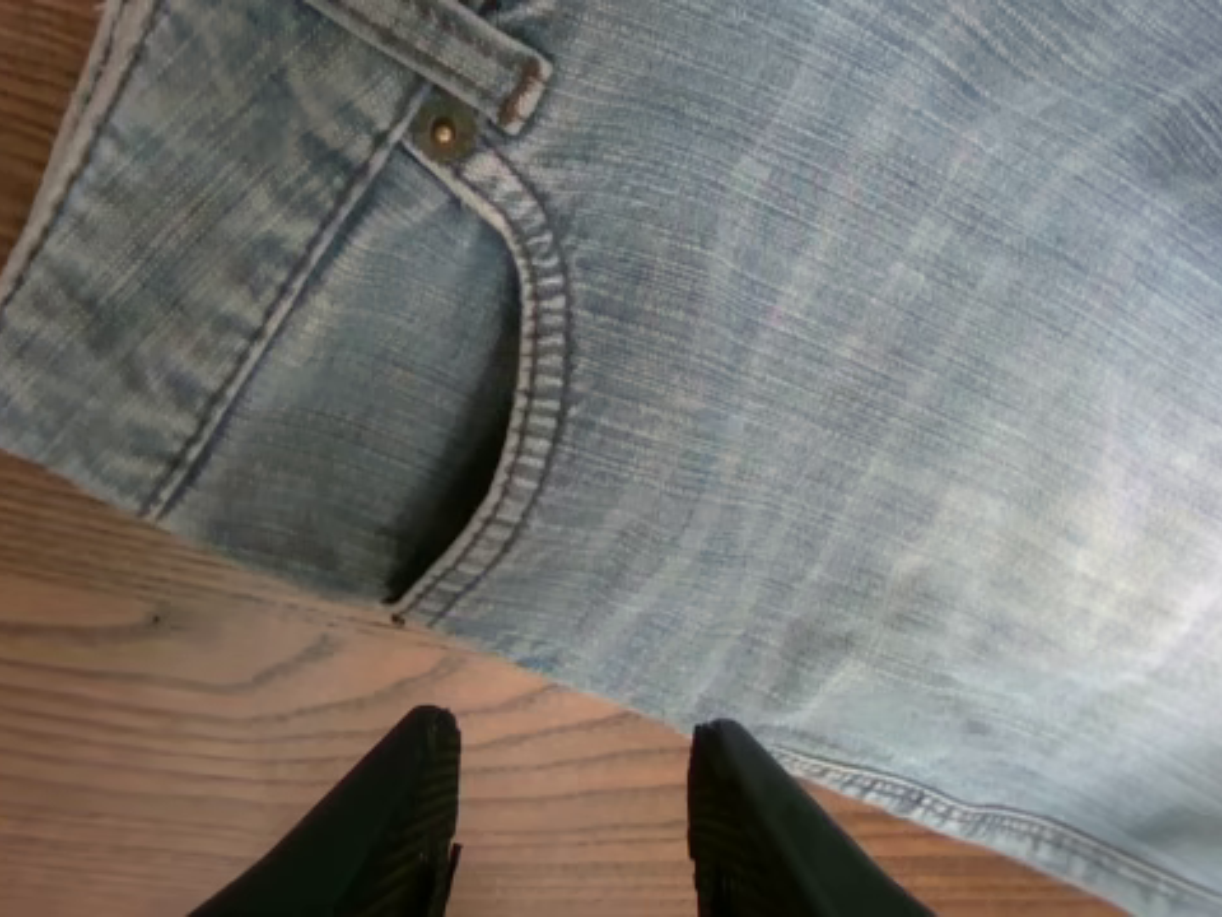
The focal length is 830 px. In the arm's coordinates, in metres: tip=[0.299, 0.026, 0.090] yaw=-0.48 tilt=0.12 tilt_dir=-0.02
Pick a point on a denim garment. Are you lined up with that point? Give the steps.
Denim garment: at (813, 383)
Spot straight below the gripper: (532, 470)
Error right in the picture ≈ 0.063 m
Error up in the picture ≈ 0.014 m
Picture right, in the arm's axes = (cos(yaw), sin(yaw)) = (cos(-0.48), sin(-0.48)) = (0.887, -0.462)
Picture up, in the arm's axes = (-sin(yaw), cos(yaw)) = (0.462, 0.887)
Move = error right * picture right + error up * picture up = 0.063 * (0.887, -0.462) + 0.014 * (0.462, 0.887) = (0.062, -0.017) m
New position = tip + move = (0.299, 0.026) + (0.062, -0.017) = (0.361, 0.009) m
Distance to move = sqrt(0.062^2 + (-0.017)^2) = 0.064 m
Lined up (within 0.02 m)? 0.064 >= 0.02, so no
